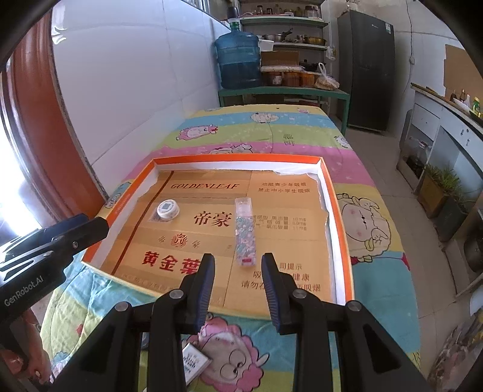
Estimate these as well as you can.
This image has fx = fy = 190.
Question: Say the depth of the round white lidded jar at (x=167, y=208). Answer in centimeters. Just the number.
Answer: 23.6

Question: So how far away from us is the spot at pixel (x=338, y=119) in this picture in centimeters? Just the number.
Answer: 186.1

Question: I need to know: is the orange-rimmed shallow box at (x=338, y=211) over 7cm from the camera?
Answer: yes

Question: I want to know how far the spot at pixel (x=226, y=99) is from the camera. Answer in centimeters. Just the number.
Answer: 107.6

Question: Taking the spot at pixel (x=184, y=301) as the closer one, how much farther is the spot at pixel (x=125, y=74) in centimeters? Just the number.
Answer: 20.9

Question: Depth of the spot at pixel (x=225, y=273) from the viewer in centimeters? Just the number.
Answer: 18.2

